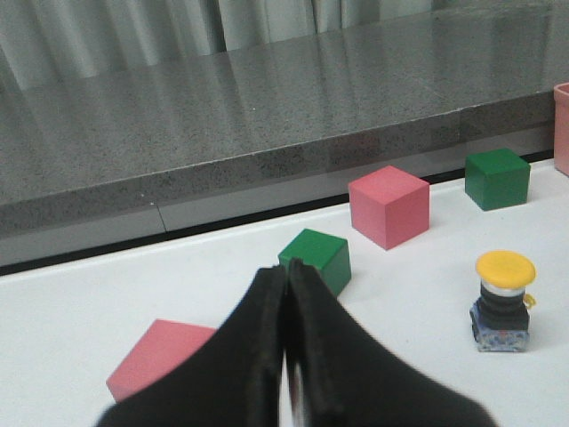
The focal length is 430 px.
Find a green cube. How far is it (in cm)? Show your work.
Location: (323, 251)
Endpoints: (293, 241), (350, 273)
Size in pixels = sqrt((350 - 293)^2 + (273 - 241)^2) = 65 px
Physical size: about 6.5 cm
Distance from the camera = focal length * physical size / size in pixels = 430 * 6.5 / 65 = 43.0 cm
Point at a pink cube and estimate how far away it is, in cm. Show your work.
Location: (388, 197)
Endpoints: (352, 223), (428, 189)
Size in pixels = sqrt((428 - 352)^2 + (223 - 189)^2) = 83 px
Physical size: about 9.1 cm
Distance from the camera = focal length * physical size / size in pixels = 430 * 9.1 / 83 = 47.1 cm
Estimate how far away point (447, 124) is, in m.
0.517
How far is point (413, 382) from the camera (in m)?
0.066
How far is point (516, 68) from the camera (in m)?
0.602
